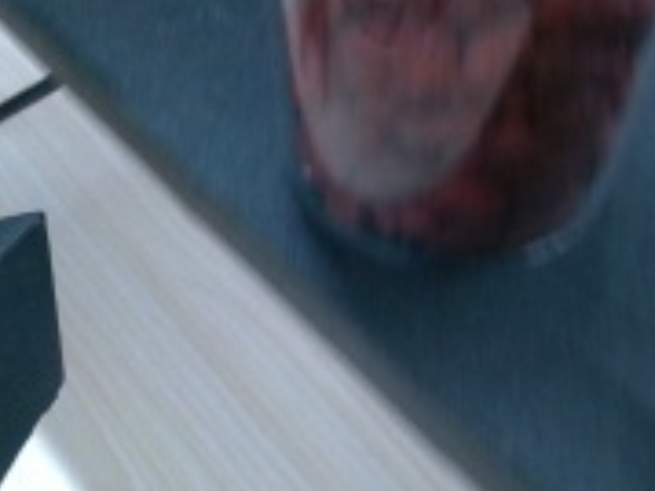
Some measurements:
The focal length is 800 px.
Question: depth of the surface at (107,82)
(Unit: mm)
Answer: 167 mm.

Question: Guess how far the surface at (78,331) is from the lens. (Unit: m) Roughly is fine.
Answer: 0.37 m.

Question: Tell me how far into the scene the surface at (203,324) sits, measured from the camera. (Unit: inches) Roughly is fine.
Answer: 15 in.

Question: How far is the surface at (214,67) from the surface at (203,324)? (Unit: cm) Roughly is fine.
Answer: 22 cm.

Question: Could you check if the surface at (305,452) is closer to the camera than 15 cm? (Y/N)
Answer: N.

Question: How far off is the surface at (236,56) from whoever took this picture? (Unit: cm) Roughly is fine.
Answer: 17 cm.

